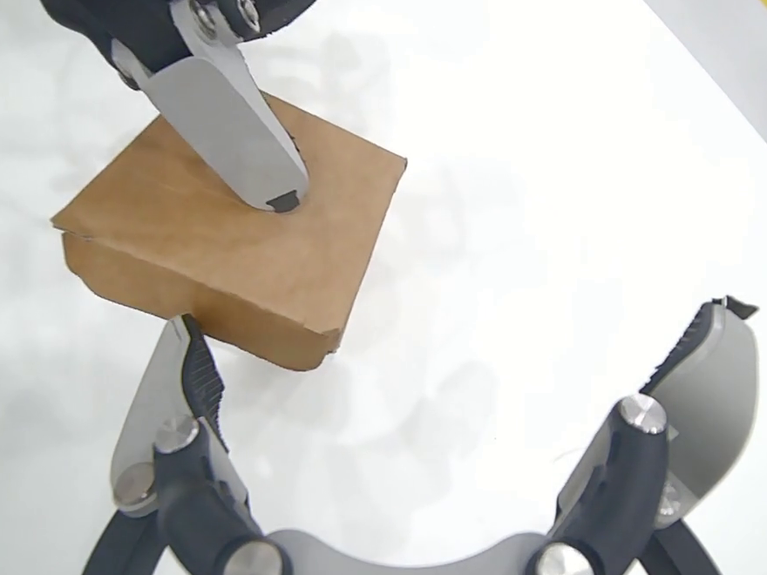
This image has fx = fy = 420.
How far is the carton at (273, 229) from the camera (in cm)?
12.0
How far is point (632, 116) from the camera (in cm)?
28.6
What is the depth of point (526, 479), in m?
0.244
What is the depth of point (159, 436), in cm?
8.0
